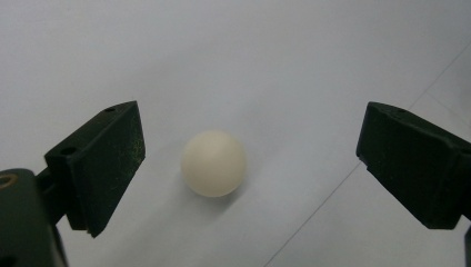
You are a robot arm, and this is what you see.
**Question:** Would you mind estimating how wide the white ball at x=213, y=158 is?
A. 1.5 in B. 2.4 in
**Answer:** A. 1.5 in

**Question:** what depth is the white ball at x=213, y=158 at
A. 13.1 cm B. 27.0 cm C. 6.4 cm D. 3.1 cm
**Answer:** A. 13.1 cm

